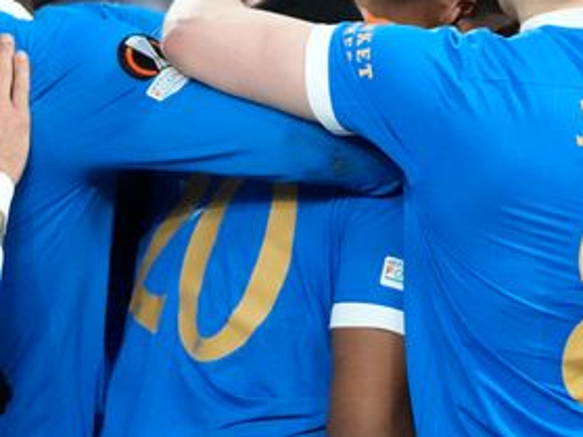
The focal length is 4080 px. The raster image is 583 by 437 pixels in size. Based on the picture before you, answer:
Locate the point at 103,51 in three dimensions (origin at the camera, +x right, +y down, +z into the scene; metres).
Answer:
(-0.30, -0.27, 6.57)

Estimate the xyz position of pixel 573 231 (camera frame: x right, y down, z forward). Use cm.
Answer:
(40, 2, 579)

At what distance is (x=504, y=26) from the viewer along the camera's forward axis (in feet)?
23.5

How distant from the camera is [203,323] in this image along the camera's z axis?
6556mm

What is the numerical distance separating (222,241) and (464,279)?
825 millimetres

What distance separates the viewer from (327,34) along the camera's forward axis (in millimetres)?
6076

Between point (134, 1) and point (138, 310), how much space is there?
9.79 meters

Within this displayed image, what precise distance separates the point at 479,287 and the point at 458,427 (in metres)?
0.22

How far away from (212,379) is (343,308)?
0.27 metres

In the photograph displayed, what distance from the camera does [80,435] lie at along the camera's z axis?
22.1 ft

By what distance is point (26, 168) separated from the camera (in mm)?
6631

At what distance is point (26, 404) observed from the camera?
665 centimetres

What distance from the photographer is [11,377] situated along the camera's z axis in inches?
262

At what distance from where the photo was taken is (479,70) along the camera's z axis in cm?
588

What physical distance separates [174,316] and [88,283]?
8.7 inches

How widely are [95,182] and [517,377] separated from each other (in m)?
1.11

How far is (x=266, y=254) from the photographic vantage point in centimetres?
655

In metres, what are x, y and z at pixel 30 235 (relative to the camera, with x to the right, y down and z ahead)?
(-0.43, 0.03, 6.71)
